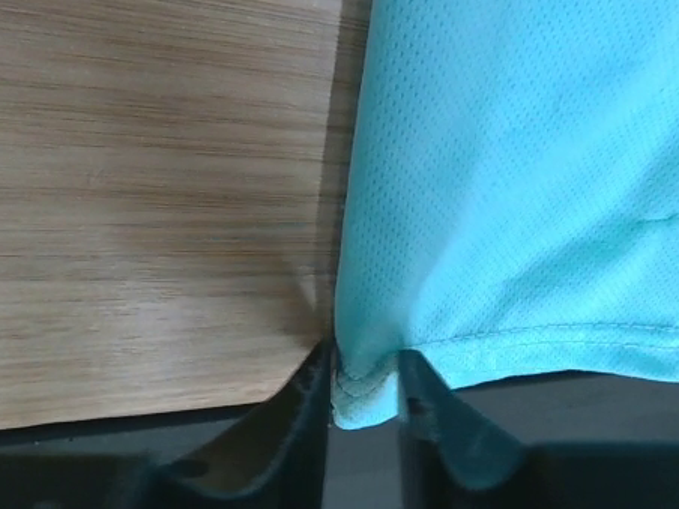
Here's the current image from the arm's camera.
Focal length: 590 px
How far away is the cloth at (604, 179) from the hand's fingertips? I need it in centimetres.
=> 7.5
